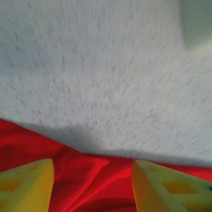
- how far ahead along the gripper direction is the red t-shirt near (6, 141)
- about 3.3 in
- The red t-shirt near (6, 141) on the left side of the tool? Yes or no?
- yes
